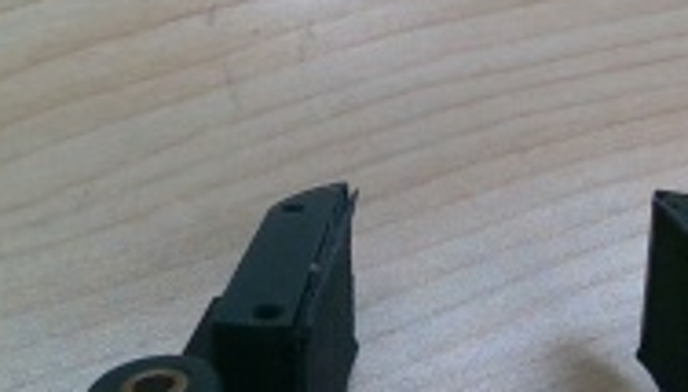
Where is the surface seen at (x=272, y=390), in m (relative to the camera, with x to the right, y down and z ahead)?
(-0.006, 0.017, 0.070)

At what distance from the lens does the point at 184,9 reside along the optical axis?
14.3 centimetres

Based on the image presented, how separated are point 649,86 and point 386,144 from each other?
5.1 cm

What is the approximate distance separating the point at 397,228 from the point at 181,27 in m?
0.053

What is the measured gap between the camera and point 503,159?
128 mm

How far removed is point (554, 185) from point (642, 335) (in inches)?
1.13

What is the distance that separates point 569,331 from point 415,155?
0.037 metres

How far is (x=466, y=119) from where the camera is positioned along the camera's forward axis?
133 mm

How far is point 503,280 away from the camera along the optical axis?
0.116 meters

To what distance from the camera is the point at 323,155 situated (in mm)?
127

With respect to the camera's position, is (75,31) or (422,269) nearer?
(422,269)

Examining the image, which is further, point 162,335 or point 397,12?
point 397,12

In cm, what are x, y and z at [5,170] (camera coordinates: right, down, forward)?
(-4.9, -0.4, 12.3)

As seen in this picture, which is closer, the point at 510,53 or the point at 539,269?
the point at 539,269

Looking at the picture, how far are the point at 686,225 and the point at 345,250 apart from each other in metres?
0.037

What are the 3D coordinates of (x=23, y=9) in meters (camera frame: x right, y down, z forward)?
(-0.053, -0.031, 0.141)

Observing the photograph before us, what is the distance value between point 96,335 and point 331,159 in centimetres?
4.3

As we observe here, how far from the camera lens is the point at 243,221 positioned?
0.120m

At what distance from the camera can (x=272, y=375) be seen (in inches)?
2.73

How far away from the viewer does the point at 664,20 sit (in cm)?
14.9

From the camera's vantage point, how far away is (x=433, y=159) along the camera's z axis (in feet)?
0.419
